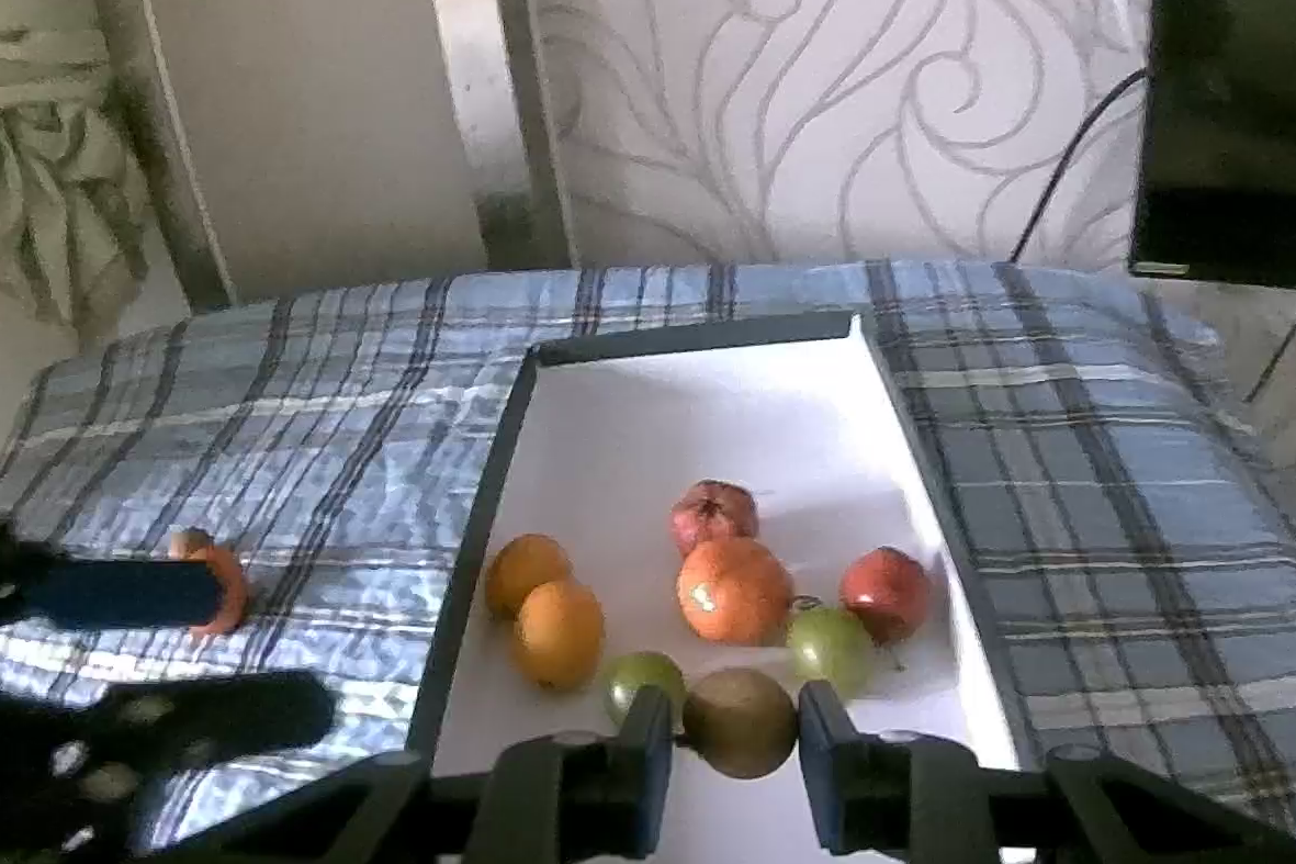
Q: I need the width of the large orange-red fruit at pixel <733, 591>.
A: Around 0.041 m across.
Q: Which is closest to the camera between the plaid cover at pixel <1101, 512> and the large orange-red fruit at pixel <733, 591>?
A: Going with the large orange-red fruit.
Q: How much distance separates the camera from the brown-green fruit at pixel <741, 722>?
A: Its depth is about 0.132 m.
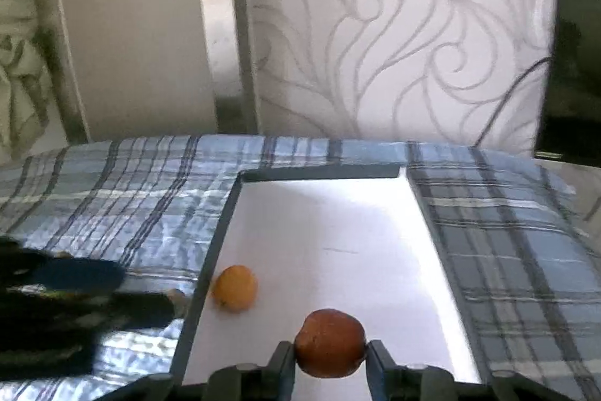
Q: I need the width of the orange at pixel <236, 287>.
A: Around 0.035 m across.
Q: Which is closest to the camera between the reddish-brown fruit at pixel <330, 343> and the orange at pixel <236, 287>?
A: Going with the reddish-brown fruit.
Q: How much distance separates the camera from the cloth at pixel <108, 193>?
A: Its depth is about 0.463 m.
